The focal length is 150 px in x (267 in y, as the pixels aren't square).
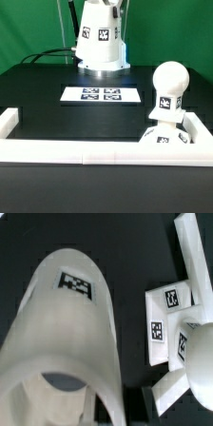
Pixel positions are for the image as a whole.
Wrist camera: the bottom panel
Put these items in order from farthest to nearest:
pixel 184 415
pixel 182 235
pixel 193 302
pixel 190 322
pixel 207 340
pixel 184 415 → pixel 193 302 → pixel 182 235 → pixel 190 322 → pixel 207 340

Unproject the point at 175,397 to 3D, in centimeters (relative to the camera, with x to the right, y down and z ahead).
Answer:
(13.0, 8.6, 29.1)

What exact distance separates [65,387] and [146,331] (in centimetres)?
18.1

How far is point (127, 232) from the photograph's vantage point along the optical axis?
0.924ft

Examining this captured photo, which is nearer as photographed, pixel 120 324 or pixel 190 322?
pixel 190 322

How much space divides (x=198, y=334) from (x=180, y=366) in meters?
0.061

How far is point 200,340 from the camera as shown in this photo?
0.621ft

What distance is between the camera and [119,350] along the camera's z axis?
0.309 metres

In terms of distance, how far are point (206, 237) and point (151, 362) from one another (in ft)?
0.570

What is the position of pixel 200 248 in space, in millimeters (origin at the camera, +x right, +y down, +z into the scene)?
(160, -68, 261)

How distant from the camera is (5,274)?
279 millimetres

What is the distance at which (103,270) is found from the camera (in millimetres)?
288

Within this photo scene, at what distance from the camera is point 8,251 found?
27.4cm

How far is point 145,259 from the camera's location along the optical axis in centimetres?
29.0

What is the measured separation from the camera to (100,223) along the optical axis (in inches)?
10.91

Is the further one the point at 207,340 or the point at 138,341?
the point at 138,341
